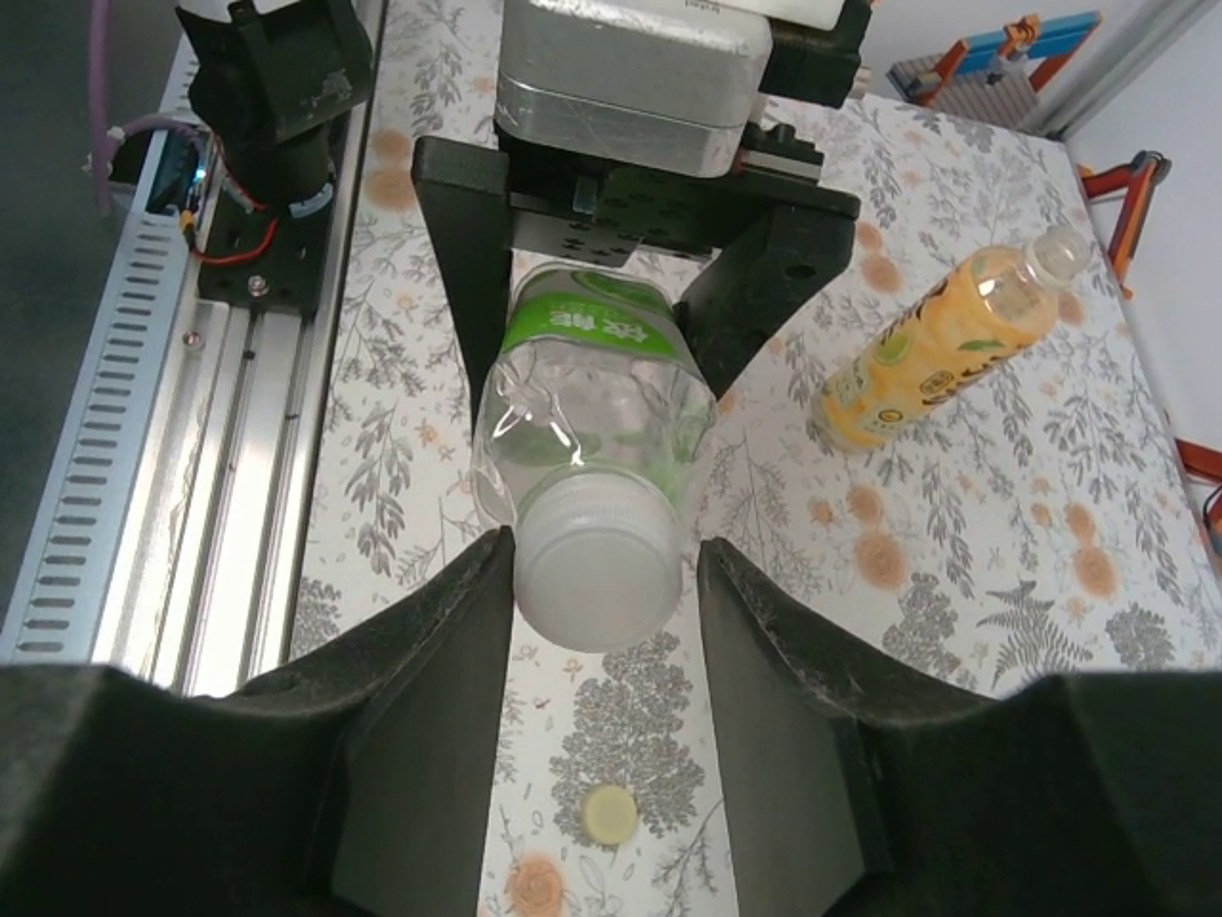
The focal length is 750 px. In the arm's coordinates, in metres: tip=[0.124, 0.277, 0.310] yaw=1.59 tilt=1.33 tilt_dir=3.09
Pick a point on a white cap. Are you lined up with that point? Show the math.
White cap: pixel (600, 558)
Where the gripper would land if lowered straight down: (605, 552)
Gap right in the picture ~ -0.003 m
Gap up in the picture ~ -0.004 m
Picture right, in the arm's axes = (cos(yaw), sin(yaw)) = (cos(1.59), sin(1.59)) = (-0.019, 1.000)
Picture up, in the arm's axes = (-sin(yaw), cos(yaw)) = (-1.000, -0.019)
Move = gap right * picture right + gap up * picture up = -0.003 * (-0.019, 1.000) + (-0.004) * (-1.000, -0.019) = (0.004, -0.003) m
New position = tip + move = (0.124, 0.277) + (0.004, -0.003) = (0.128, 0.274) m
Length of the move = sqrt(0.004**2 + (-0.003)**2) = 0.005 m
Lined up (within 0.02 m)? 0.005 < 0.02, so yes
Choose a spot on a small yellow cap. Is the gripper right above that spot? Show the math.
Small yellow cap: pixel (611, 818)
Where the gripper would land if lowered straight down: (605, 552)
Gap right in the picture ~ 0.093 m
Gap up in the picture ~ -0.048 m
Picture right, in the arm's axes = (cos(yaw), sin(yaw)) = (cos(1.59), sin(1.59)) = (-0.019, 1.000)
Picture up, in the arm's axes = (-sin(yaw), cos(yaw)) = (-1.000, -0.019)
Move = gap right * picture right + gap up * picture up = 0.093 * (-0.019, 1.000) + (-0.048) * (-1.000, -0.019) = (0.046, 0.094) m
New position = tip + move = (0.124, 0.277) + (0.046, 0.094) = (0.170, 0.371) m
Length of the move = sqrt(0.046**2 + 0.094**2) = 0.105 m
Lined up (within 0.02 m)? 0.105 >= 0.02, so no
